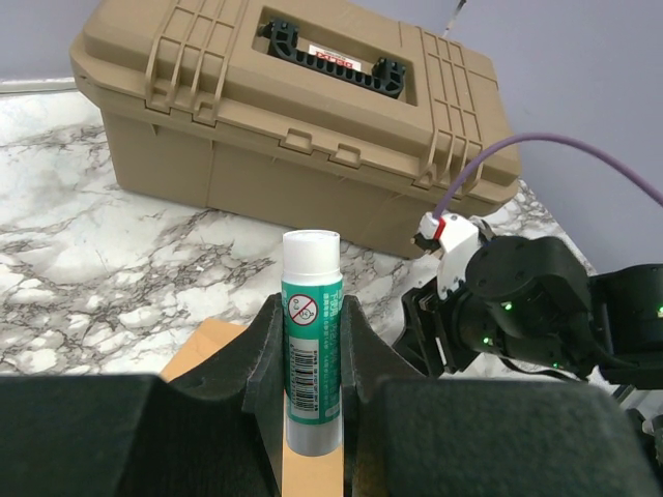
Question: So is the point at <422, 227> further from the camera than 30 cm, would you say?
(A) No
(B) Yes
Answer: (B)

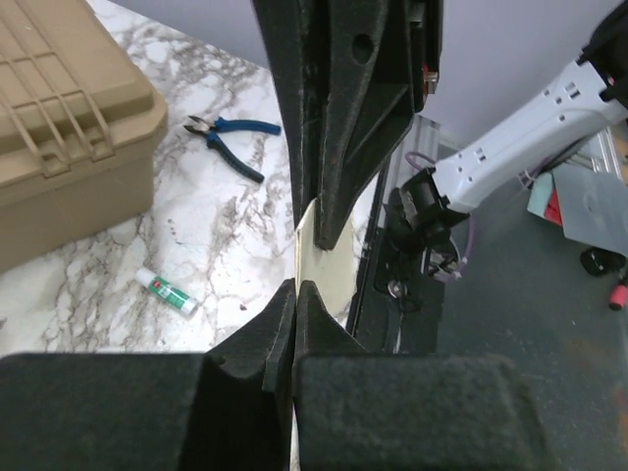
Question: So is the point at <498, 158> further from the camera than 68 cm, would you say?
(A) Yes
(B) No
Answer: (B)

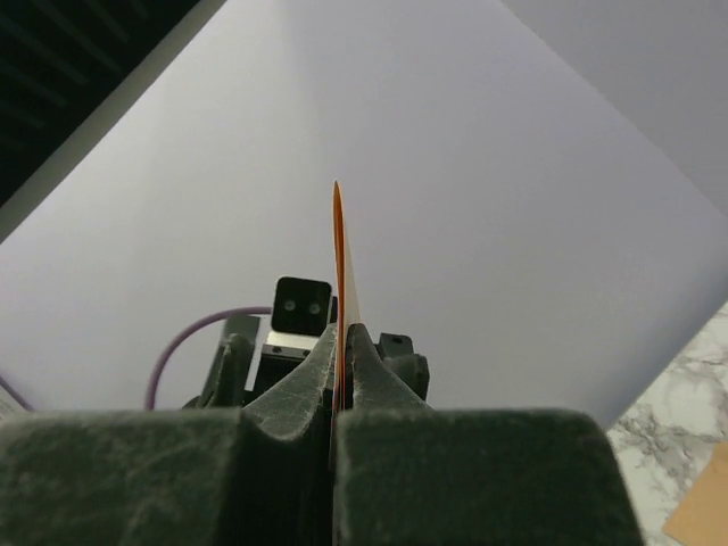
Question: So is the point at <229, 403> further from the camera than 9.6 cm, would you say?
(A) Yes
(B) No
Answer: (A)

